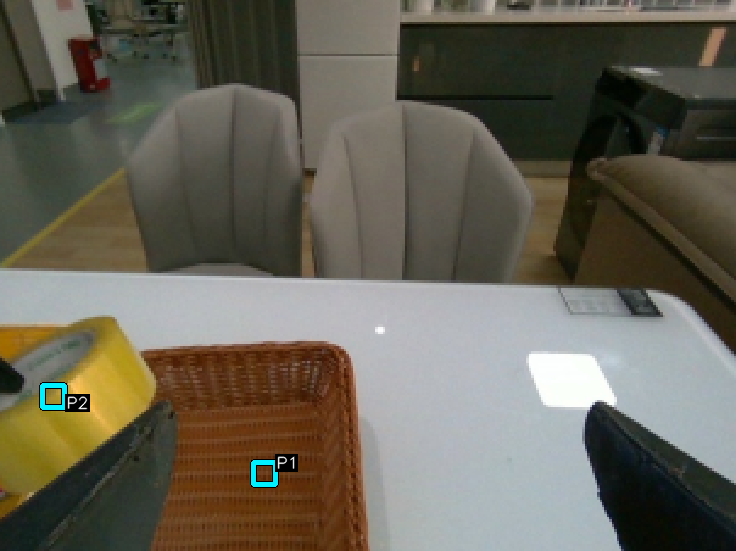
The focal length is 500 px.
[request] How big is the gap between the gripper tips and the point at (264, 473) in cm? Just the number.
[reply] 40.6
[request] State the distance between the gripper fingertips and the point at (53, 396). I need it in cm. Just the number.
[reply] 21.5
